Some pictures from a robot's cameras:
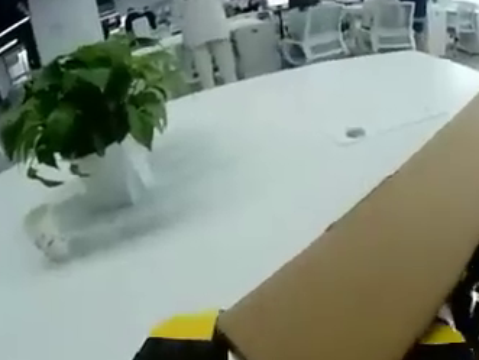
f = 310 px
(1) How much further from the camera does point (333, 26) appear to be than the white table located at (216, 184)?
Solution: 87.9 in
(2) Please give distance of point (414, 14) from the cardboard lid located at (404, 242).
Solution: 151.8 in
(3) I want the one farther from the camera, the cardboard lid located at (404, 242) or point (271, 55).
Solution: point (271, 55)
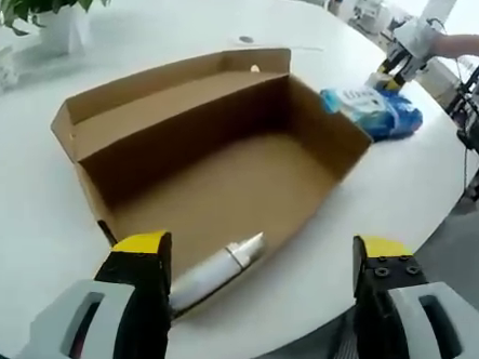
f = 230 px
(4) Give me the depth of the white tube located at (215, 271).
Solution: 8.0 in
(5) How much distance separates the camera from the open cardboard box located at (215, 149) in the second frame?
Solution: 12.1 in
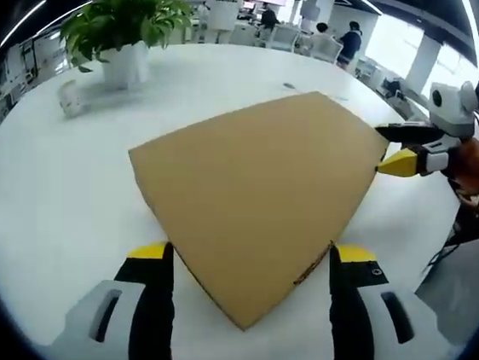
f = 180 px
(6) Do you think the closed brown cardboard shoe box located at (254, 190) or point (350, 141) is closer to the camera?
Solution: the closed brown cardboard shoe box located at (254, 190)
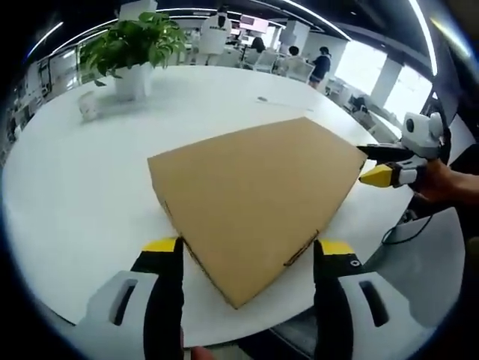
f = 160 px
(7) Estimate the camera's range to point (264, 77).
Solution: 34.0 in
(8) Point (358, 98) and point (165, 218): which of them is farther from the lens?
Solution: point (358, 98)
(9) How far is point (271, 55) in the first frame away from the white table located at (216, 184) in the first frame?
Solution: 113.8 in
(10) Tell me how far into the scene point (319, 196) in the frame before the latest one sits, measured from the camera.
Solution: 5.0 in
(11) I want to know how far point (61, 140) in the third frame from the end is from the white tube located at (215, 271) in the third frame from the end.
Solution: 7.1 in
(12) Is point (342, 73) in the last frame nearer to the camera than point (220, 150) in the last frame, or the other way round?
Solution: point (220, 150) in the last frame
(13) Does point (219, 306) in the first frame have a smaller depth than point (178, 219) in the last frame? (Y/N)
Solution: N
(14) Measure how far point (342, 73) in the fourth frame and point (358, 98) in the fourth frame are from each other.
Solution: 49.0 in
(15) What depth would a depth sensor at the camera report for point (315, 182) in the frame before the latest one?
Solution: 5.3 in
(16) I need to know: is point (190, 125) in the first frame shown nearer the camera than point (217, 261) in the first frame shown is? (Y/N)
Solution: N
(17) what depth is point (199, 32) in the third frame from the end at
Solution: 19.7 in
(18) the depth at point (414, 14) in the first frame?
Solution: 109.8 in
